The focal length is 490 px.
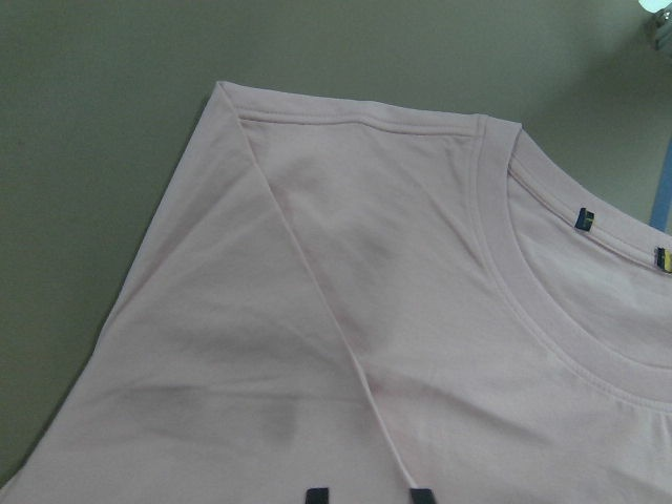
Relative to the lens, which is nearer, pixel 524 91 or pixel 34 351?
pixel 34 351

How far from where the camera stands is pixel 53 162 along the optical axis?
0.21 m

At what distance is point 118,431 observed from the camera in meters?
0.18

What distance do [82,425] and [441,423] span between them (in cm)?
14.3

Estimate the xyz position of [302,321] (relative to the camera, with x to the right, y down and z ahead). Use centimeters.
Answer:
(-1.4, 2.9, 21.0)

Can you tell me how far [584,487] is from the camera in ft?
0.71

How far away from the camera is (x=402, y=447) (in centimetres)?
20.4

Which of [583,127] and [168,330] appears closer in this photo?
[168,330]

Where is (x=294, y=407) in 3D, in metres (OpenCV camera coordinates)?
(-0.017, 0.062, 0.199)

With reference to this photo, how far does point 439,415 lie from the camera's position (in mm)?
211

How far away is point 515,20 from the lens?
0.919 feet

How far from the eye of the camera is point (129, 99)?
22.1cm

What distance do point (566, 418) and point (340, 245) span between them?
0.13 metres

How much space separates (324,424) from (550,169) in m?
0.17

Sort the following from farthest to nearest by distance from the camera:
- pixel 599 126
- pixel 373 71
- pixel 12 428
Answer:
pixel 599 126 → pixel 373 71 → pixel 12 428

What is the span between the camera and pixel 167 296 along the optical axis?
0.661ft

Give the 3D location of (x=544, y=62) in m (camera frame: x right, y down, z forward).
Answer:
(0.118, -0.109, 0.276)

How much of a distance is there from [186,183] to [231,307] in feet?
0.19

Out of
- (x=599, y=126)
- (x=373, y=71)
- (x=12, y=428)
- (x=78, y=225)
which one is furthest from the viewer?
(x=599, y=126)

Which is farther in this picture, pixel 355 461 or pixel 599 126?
pixel 599 126

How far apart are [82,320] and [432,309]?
147 millimetres

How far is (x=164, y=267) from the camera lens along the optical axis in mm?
204
